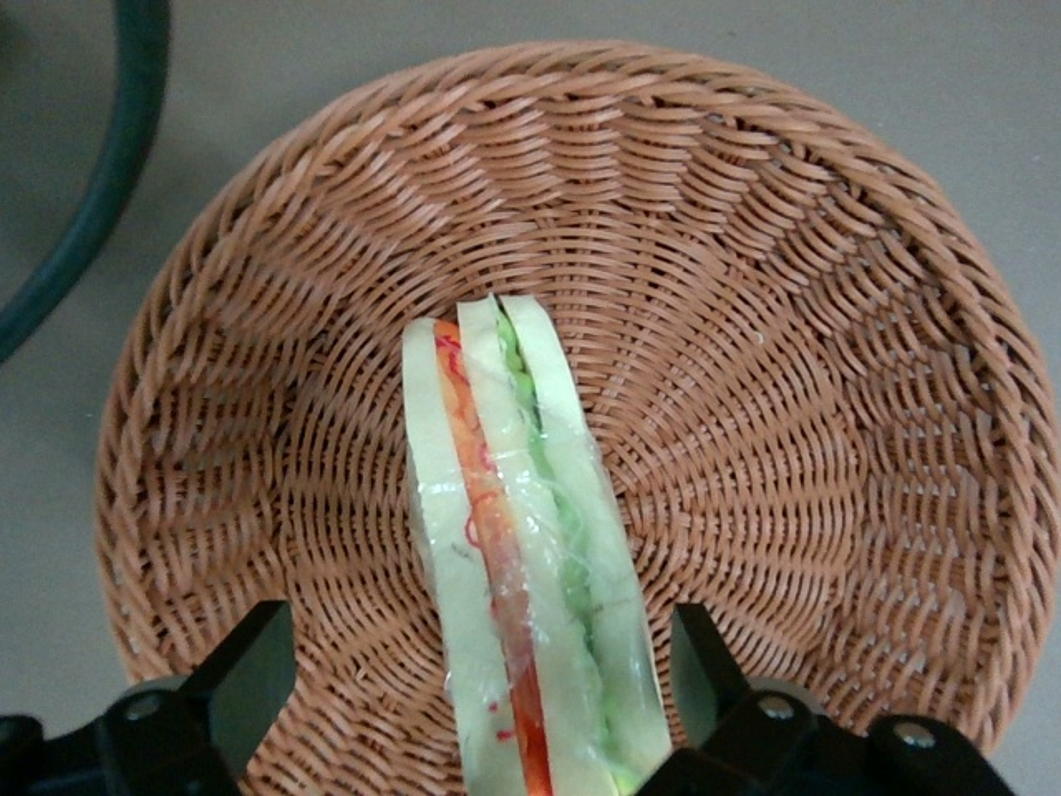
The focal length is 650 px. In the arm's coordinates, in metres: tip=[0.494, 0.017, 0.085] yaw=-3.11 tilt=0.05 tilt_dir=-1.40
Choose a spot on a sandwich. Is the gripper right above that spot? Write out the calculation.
Sandwich: at (523, 597)
Going straight down, the gripper lands at: (487, 612)
Offset right in the picture ≈ 0.009 m
Offset up in the picture ≈ 0.008 m
Picture right, in the arm's axes = (cos(yaw), sin(yaw)) = (cos(-3.11), sin(-3.11)) = (-1.000, -0.032)
Picture up, in the arm's axes = (-sin(yaw), cos(yaw)) = (0.032, -1.000)
Move = offset right * picture right + offset up * picture up = 0.009 * (-1.000, -0.032) + 0.008 * (0.032, -1.000) = (-0.009, -0.008) m
Target = tip + move = (0.494, 0.017) + (-0.009, -0.008) = (0.485, 0.009) m
Distance to move = sqrt((-0.009)^2 + (-0.008)^2) = 0.012 m
Lined up (within 0.02 m)? 0.012 < 0.02, so yes
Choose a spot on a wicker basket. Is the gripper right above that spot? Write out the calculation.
Wicker basket: at (794, 332)
Going straight down, the gripper lands at: (487, 612)
Offset right in the picture ≈ 0.105 m
Offset up in the picture ≈ 0.070 m
Picture right, in the arm's axes = (cos(yaw), sin(yaw)) = (cos(-3.11), sin(-3.11)) = (-1.000, -0.032)
Picture up, in the arm's axes = (-sin(yaw), cos(yaw)) = (0.032, -1.000)
Move = offset right * picture right + offset up * picture up = 0.105 * (-1.000, -0.032) + 0.070 * (0.032, -1.000) = (-0.103, -0.073) m
Target = tip + move = (0.494, 0.017) + (-0.103, -0.073) = (0.391, -0.056) m
Distance to move = sqrt((-0.103)^2 + (-0.073)^2) = 0.126 m
Lined up (within 0.02 m)? 0.126 >= 0.02, so no
